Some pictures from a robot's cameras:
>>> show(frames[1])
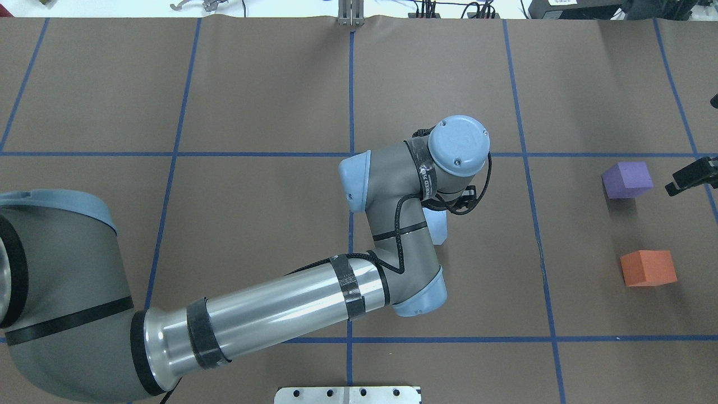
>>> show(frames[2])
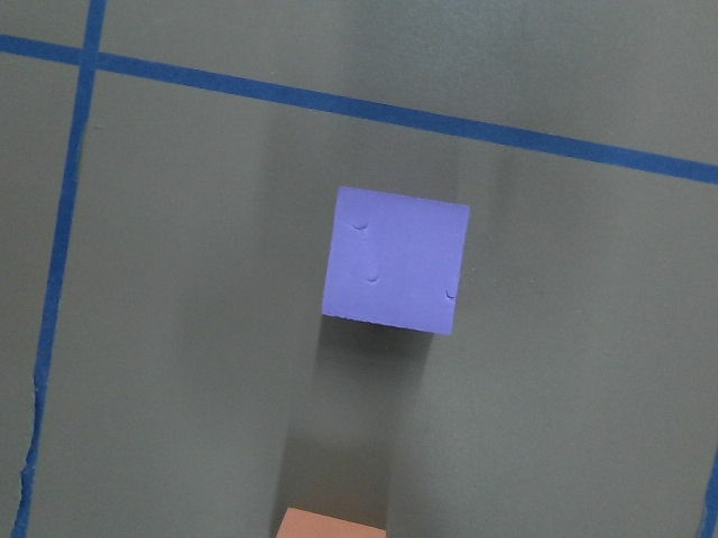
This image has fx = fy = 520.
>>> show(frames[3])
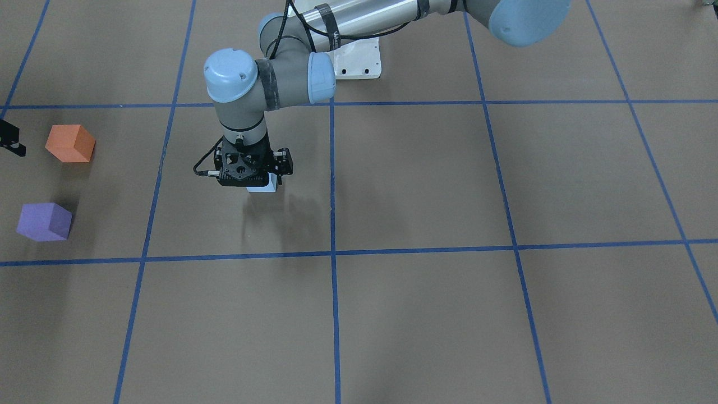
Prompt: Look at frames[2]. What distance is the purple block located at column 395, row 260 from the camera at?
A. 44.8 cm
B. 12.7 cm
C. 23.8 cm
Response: C

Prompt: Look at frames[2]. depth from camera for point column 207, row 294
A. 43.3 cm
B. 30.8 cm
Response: B

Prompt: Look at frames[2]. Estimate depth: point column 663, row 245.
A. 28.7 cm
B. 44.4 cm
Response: A

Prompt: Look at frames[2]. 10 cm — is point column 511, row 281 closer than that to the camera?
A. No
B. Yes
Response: A

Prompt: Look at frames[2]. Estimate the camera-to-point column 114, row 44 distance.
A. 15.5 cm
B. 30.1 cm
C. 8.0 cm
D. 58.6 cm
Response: B

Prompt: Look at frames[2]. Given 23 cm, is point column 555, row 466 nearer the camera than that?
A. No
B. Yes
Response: A

